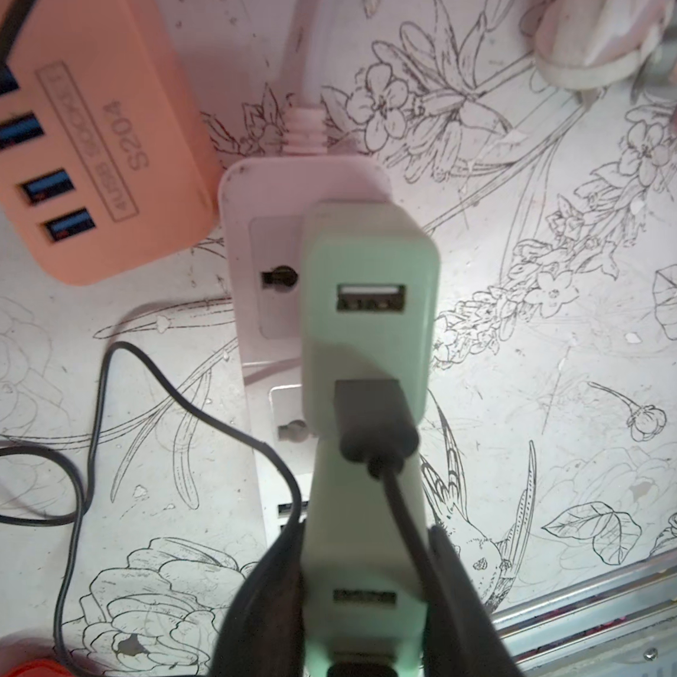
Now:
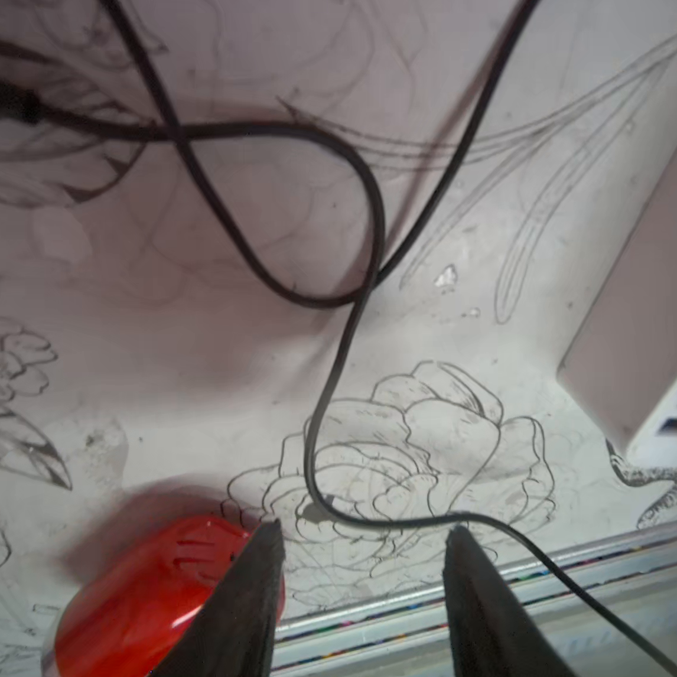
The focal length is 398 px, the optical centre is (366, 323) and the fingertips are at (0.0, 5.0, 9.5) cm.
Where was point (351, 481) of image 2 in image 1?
[144, 622]
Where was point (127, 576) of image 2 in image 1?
out of view
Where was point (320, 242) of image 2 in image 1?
[51, 488]
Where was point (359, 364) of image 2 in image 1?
[109, 547]
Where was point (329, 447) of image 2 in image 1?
[115, 601]
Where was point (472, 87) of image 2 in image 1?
[96, 407]
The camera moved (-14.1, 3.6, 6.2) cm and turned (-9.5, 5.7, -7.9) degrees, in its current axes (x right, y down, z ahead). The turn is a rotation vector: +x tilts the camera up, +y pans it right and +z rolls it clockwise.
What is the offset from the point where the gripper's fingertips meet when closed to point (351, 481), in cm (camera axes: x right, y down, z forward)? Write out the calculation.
Match in image 1: (144, 622)
Lens distortion: small
With the camera's turn undone = (144, 622) rotated by (9.5, -5.7, 7.9) degrees = (80, 511)
Parallax in x = 80 - 351 = -271 px
Pixels from centre = 80 - 366 = -286 px
Depth = (focal length * move right - pixels from centre * move ahead) / parallax = (398 * (-14.1) - (-286) * 6.2) / (-271) = (-5611.8 - (-1773.2)) / (-271) = -3838.6 / (-271) = 14.2 cm
Right of the camera: about -0.5 cm
Down from the camera: about 5.3 cm
From the fingertips = (right, down, depth) - fingertips = (-0.5, 5.3, 14.2) - (0.0, 5.0, 9.5) = (-0.5, 0.3, 4.7) cm
Is that point where the fingertips would close? no
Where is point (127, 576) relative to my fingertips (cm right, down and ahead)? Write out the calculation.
Match in image 1: out of view, so can't triangulate
Estimated depth: about 12.0 cm
Right of the camera: about -7.2 cm
Down from the camera: about 7.2 cm
From the fingertips = (right, down, depth) - fingertips = (-7.2, 7.2, 12.0) - (0.0, 5.0, 9.5) = (-7.2, 2.2, 2.5) cm
Is that point where the fingertips would close? no
